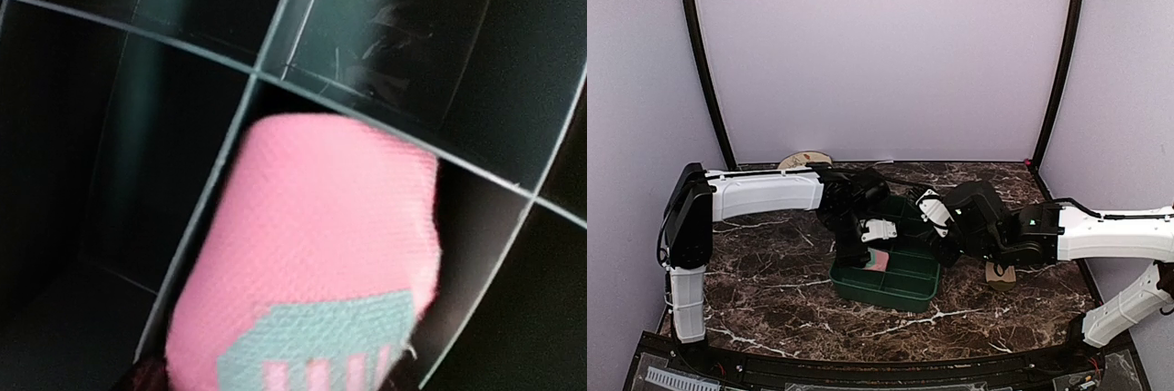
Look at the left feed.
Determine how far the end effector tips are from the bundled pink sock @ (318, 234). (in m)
about 0.050 meters
